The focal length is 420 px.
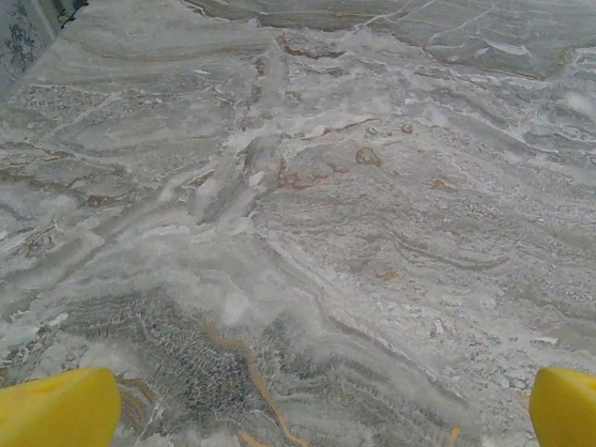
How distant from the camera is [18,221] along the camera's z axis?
0.202 meters

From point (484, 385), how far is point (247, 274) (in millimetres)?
102

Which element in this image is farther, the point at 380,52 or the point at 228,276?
the point at 380,52

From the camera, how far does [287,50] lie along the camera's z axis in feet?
0.969

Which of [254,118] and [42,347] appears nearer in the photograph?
[42,347]

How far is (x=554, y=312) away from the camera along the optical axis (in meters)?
0.165

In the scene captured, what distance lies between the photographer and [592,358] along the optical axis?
15.3cm

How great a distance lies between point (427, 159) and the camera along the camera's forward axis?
22.3 cm

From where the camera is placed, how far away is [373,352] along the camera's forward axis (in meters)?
0.157

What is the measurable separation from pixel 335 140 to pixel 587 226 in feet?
0.432

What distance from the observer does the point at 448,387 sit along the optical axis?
0.486 ft

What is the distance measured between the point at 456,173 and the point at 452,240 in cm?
4.4

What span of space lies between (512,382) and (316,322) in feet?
0.247

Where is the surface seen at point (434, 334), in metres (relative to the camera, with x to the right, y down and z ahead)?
(0.053, 0.043, 0.161)

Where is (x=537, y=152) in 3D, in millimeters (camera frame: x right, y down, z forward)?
(130, -39, 224)

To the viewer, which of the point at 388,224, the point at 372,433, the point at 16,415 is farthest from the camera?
the point at 388,224

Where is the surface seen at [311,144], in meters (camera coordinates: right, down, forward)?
(0.008, -0.043, 0.232)

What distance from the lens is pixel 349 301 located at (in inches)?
6.74

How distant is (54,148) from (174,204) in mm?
87

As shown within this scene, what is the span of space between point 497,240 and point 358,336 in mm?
81

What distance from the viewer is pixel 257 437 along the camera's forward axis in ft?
0.458

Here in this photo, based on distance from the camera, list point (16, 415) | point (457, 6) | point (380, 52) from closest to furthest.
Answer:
point (16, 415), point (380, 52), point (457, 6)
